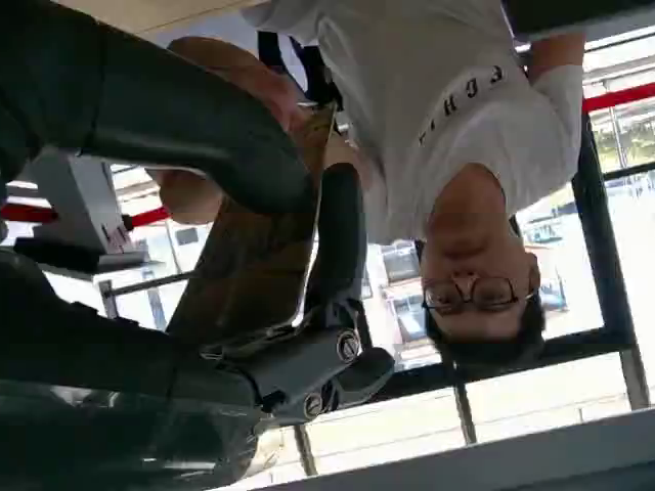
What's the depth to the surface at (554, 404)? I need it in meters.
about 3.65 m

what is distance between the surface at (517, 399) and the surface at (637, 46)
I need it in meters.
about 2.84 m

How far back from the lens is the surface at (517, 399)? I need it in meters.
about 3.67 m

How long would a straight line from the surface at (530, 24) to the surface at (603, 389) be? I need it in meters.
about 4.17 m

